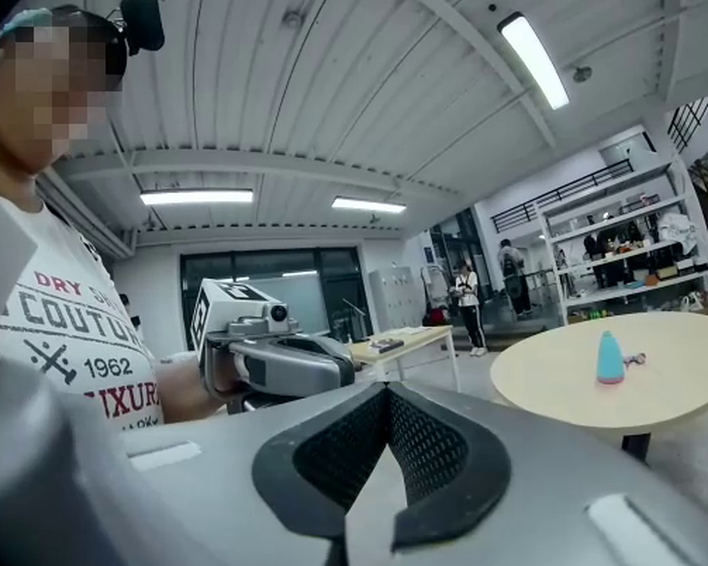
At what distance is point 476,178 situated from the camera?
2.974 meters

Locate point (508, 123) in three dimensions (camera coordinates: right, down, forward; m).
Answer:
(1.751, -1.904, 1.729)

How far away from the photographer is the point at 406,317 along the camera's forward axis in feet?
14.061

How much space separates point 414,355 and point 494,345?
1.499 meters

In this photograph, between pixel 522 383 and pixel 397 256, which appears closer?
pixel 522 383

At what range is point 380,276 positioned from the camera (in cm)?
418.3

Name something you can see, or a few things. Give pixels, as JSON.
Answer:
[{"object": "bottle", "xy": [610, 358]}]

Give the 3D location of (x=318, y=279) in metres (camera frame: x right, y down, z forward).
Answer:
(-0.736, -0.071, 4.468)

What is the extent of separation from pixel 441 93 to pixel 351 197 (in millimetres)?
1570

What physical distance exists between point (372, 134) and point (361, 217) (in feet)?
6.993

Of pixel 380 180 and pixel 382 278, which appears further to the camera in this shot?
pixel 382 278

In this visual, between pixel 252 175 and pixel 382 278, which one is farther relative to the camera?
pixel 382 278

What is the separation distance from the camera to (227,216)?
308.6 centimetres

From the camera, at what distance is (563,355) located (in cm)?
59.2

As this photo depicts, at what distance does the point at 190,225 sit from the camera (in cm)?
307.8

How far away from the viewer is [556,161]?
2081 mm

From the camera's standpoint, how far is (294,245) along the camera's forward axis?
4.172 m

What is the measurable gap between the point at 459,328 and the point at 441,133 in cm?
365.2
